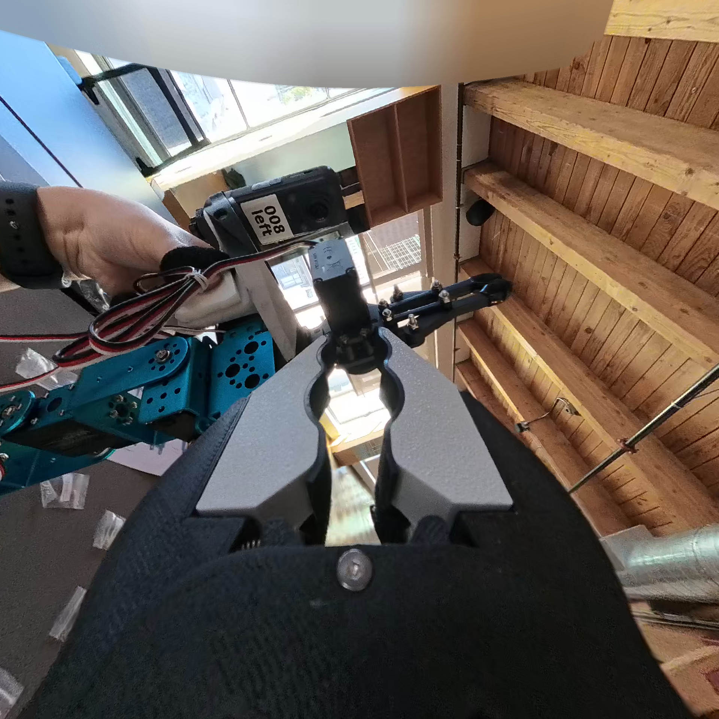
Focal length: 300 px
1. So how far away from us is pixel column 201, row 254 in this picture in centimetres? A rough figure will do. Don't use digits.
Seventeen centimetres
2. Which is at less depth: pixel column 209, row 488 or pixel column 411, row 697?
Pixel column 411, row 697
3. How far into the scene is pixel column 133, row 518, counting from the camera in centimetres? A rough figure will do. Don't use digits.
Six centimetres
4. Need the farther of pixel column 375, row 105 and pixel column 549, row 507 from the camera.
Pixel column 375, row 105
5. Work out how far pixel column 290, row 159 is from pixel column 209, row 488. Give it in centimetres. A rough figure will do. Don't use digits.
Three hundred fourteen centimetres
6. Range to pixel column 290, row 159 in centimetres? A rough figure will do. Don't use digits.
Two hundred sixty-one centimetres
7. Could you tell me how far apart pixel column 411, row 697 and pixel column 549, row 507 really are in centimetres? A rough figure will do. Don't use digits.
Four centimetres
